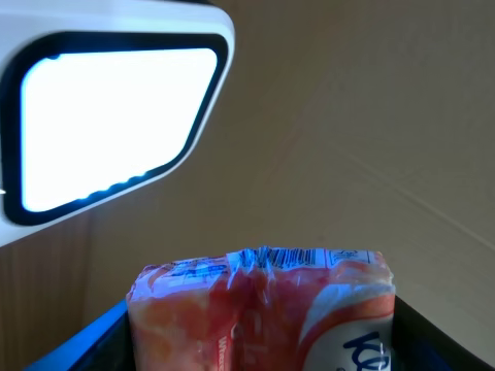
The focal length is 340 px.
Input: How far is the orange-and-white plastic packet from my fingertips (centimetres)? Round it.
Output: 2 centimeters
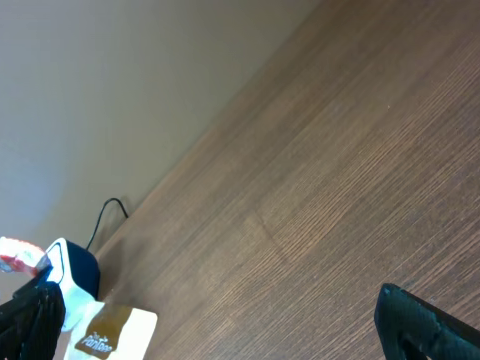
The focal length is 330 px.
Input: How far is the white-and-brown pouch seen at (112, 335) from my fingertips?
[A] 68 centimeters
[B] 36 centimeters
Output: [B] 36 centimeters
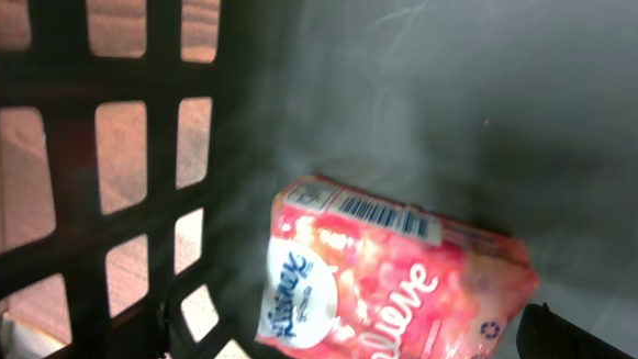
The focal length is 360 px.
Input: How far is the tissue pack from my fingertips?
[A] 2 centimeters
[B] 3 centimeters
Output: [A] 2 centimeters
